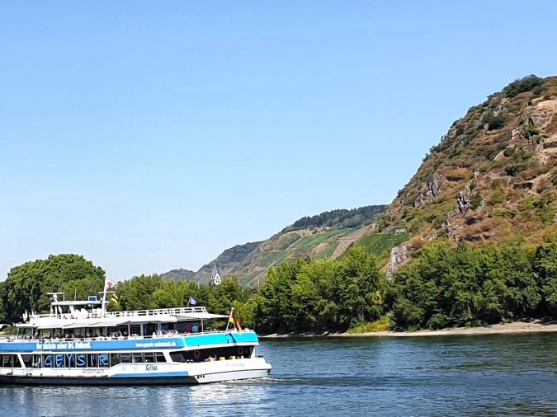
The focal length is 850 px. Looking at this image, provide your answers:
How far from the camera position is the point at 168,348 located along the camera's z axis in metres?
72.7

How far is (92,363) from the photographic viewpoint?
76.7 m

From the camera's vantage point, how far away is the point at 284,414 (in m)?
56.8

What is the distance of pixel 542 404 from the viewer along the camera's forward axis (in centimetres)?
5594

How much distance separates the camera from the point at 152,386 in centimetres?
7358

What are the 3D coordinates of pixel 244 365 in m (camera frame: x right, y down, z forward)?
(-2.90, 13.48, 72.57)

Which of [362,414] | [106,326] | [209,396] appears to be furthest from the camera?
[106,326]

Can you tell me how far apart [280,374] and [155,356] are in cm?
1264

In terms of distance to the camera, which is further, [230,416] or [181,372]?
[181,372]

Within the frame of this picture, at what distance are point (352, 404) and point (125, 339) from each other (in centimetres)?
2452

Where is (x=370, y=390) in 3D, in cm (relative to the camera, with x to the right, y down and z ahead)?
(716, 1414, 6605)

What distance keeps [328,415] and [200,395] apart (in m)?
14.1

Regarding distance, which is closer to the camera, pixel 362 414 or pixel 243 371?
pixel 362 414

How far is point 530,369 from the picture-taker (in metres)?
72.7

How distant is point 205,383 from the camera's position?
71409mm

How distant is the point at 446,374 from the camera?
72.8 m

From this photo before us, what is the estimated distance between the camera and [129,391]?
234ft

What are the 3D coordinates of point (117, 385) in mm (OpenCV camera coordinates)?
(-14318, 15762, 75042)

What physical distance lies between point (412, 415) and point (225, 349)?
23.7m

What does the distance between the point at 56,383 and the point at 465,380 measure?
37.1m

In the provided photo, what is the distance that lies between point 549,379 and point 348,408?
689 inches

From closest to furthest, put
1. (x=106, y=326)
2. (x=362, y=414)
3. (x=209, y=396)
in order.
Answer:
(x=362, y=414) → (x=209, y=396) → (x=106, y=326)
